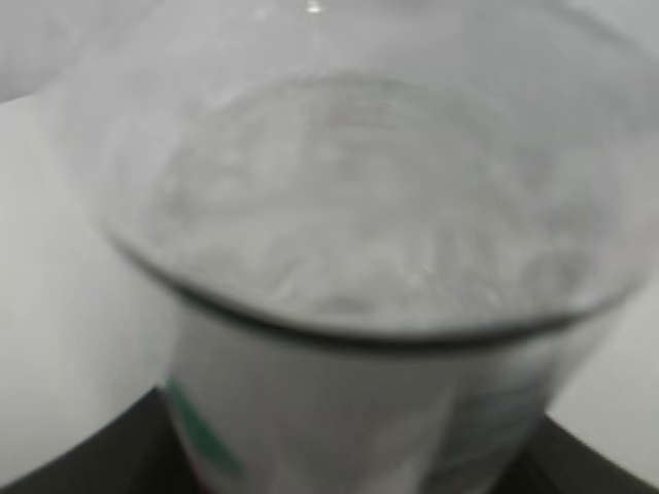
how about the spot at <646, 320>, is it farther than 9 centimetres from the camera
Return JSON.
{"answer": true}
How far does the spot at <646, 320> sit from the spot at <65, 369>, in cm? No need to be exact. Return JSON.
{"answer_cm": 19}
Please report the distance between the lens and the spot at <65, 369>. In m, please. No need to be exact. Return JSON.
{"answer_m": 0.16}
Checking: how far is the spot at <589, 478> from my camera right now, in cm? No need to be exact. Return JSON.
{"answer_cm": 7}
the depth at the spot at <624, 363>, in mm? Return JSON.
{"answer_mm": 163}
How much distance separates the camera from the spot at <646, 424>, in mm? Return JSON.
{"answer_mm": 148}
